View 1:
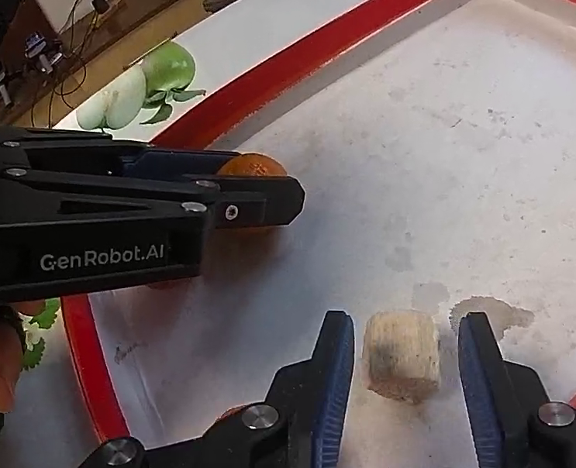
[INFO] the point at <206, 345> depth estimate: 19.0 cm
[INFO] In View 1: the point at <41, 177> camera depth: 11.7 cm
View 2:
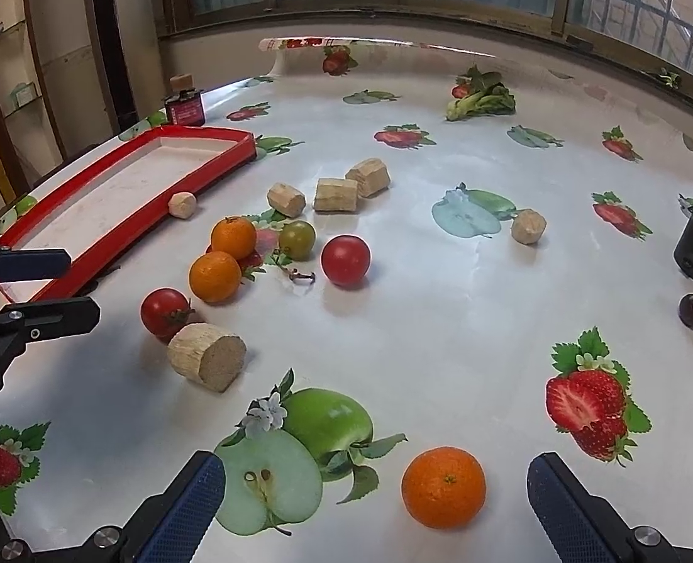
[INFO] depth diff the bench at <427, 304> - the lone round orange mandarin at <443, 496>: 11.5 cm
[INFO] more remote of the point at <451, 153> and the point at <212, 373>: The point at <451, 153>
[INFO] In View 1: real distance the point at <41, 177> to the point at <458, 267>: 14.2 cm
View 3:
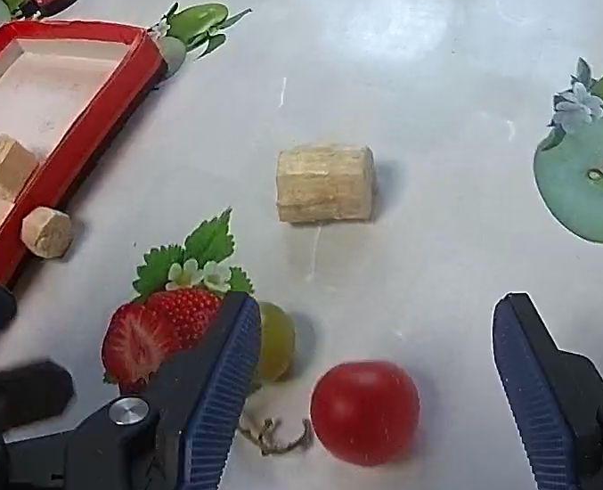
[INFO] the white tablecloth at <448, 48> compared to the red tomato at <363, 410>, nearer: The red tomato
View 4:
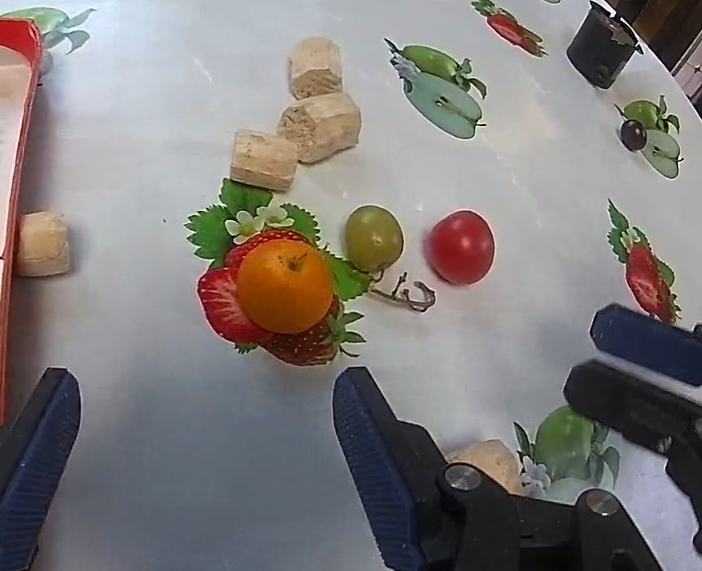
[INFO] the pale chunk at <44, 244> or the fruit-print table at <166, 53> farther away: The fruit-print table
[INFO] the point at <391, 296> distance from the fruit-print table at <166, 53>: 17.8 cm
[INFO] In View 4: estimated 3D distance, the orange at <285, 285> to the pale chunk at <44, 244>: 8.7 cm
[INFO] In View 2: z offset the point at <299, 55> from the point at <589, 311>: 47.1 cm
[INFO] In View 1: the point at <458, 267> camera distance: 16.7 cm
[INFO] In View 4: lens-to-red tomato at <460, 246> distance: 22.3 cm
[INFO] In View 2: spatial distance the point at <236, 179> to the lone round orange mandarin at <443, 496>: 35.4 cm
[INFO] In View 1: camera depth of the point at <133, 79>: 31.1 cm
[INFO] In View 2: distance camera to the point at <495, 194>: 35.1 cm
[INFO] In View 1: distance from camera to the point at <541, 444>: 6.6 cm
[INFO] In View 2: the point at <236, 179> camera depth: 38.5 cm
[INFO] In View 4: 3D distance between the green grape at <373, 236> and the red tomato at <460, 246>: 4.2 cm
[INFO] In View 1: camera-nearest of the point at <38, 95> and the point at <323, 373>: The point at <323, 373>
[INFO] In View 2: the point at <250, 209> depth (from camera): 33.7 cm
